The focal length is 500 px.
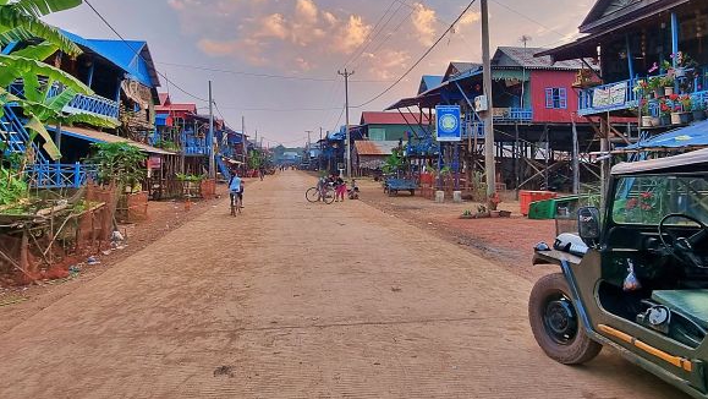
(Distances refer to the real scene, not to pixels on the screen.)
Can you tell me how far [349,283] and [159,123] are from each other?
35884mm

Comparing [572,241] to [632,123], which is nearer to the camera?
[572,241]

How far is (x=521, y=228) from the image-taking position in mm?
14662

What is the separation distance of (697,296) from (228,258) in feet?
26.0

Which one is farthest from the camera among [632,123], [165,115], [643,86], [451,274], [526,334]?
[165,115]

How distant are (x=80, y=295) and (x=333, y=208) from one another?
1457 cm

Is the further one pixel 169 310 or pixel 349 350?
pixel 169 310

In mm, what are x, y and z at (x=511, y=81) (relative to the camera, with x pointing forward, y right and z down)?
(30617, 9887, -7432)

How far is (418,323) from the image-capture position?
5765 mm

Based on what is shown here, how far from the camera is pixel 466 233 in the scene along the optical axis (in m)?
14.0

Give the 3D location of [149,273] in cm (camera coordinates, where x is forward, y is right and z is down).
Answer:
(876, -346, 122)

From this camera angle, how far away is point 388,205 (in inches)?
926

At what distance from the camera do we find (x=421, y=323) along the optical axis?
576cm

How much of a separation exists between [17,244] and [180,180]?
57.6 feet

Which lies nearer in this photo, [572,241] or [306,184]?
[572,241]

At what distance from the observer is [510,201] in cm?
2432

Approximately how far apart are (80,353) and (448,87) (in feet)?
96.8

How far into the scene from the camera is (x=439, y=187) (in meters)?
26.8

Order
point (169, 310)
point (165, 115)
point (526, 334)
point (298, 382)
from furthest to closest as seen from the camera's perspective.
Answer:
point (165, 115)
point (169, 310)
point (526, 334)
point (298, 382)

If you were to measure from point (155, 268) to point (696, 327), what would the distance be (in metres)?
8.20

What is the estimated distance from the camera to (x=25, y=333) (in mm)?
5707

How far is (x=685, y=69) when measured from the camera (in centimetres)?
1493

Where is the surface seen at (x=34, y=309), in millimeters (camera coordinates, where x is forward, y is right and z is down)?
(6749, -4120, 1383)
